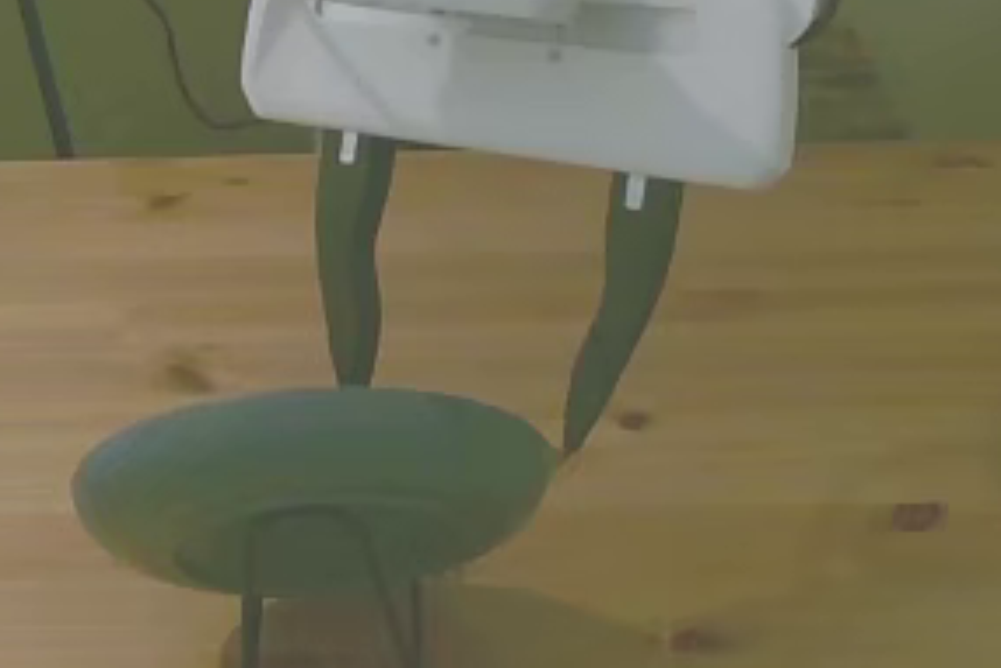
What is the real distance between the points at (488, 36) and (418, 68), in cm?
2.8
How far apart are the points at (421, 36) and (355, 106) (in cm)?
3.5
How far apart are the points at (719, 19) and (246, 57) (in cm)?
17.5
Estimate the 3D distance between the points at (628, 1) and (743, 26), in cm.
4.0
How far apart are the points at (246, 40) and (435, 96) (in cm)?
7.9
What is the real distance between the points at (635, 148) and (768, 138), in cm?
4.3
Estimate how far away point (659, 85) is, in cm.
44.3
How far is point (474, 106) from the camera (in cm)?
46.9
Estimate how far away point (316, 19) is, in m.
0.493
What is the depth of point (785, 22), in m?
0.439
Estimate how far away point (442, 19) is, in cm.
47.4
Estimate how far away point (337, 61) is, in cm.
49.0
